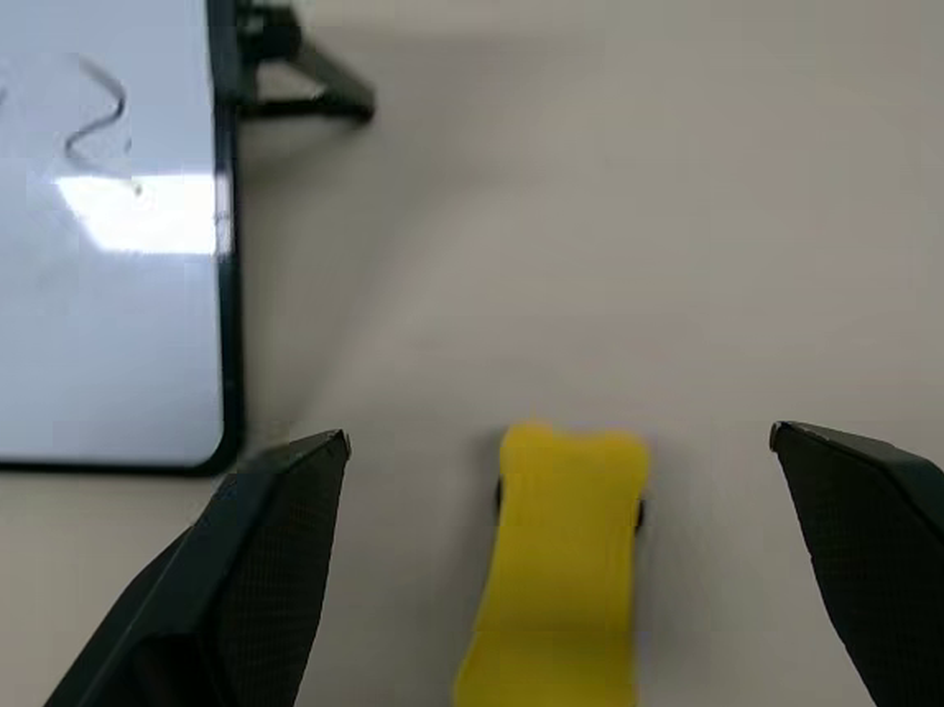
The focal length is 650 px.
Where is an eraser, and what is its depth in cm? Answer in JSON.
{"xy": [561, 591], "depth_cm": 15.3}
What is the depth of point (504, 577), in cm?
15.3
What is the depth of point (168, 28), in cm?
15.8
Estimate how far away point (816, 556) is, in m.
0.091
